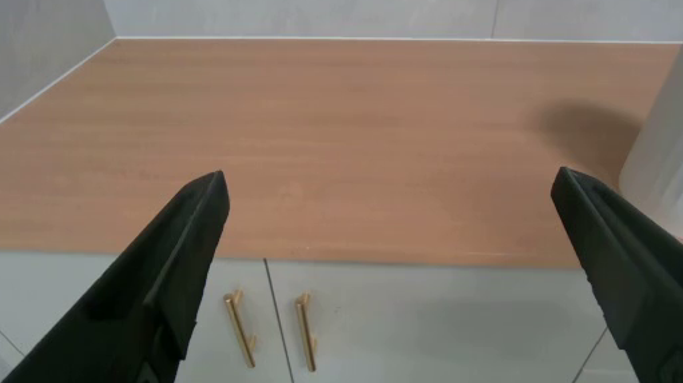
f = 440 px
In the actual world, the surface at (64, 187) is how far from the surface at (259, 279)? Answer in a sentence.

The real-world distance between the surface at (64, 187) and the surface at (259, 279) is approximately 10.5 inches.

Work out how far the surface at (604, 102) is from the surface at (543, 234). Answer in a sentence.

A straight line from the surface at (604, 102) to the surface at (543, 234) would be 12.9 inches long.

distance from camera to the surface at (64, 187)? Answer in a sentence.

Seen from the camera, the surface at (64, 187) lies at a depth of 20.6 inches.

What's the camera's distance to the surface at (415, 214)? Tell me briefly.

The surface at (415, 214) sits 18.0 inches from the camera.

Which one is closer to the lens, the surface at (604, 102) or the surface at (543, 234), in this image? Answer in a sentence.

Checking the surface at (604, 102) against the surface at (543, 234), the one with less depth is the surface at (543, 234).

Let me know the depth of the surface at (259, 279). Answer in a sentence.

The surface at (259, 279) lies at roughly 18.2 inches from the camera.

